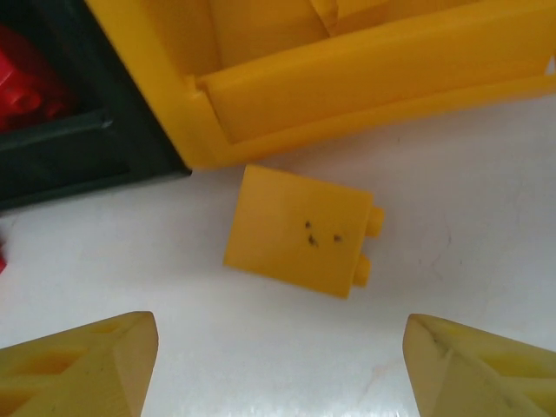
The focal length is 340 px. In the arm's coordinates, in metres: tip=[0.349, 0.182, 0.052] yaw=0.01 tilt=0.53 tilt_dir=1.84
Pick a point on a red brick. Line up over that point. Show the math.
Red brick: pixel (22, 87)
Where the gripper would land: (295, 300)
Gap right in the image ≈ -0.090 m
Gap up in the image ≈ 0.075 m
Image right, in the arm's axes = (cos(yaw), sin(yaw)) = (cos(0.01), sin(0.01)) = (1.000, 0.010)
Image up, in the arm's axes = (-sin(yaw), cos(yaw)) = (-0.010, 1.000)
Move = gap right * image right + gap up * image up = -0.090 * (1.000, 0.010) + 0.075 * (-0.010, 1.000) = (-0.091, 0.074) m
New position = tip + move = (0.349, 0.182) + (-0.091, 0.074) = (0.258, 0.256) m
Length of the move = sqrt((-0.091)^2 + 0.074^2) = 0.117 m
Already lined up (within 0.02 m)? 0.117 >= 0.02, so no
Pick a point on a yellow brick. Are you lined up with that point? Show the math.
Yellow brick: pixel (300, 229)
Where the gripper would land: (295, 300)
Gap right in the image ≈ 0.004 m
Gap up in the image ≈ 0.027 m
Image right, in the arm's axes = (cos(yaw), sin(yaw)) = (cos(0.01), sin(0.01)) = (1.000, 0.010)
Image up, in the arm's axes = (-sin(yaw), cos(yaw)) = (-0.010, 1.000)
Move = gap right * image right + gap up * image up = 0.004 * (1.000, 0.010) + 0.027 * (-0.010, 1.000) = (0.004, 0.027) m
New position = tip + move = (0.349, 0.182) + (0.004, 0.027) = (0.353, 0.209) m
Length of the move = sqrt(0.004^2 + 0.027^2) = 0.027 m
Lined up (within 0.02 m)? 0.027 >= 0.02, so no
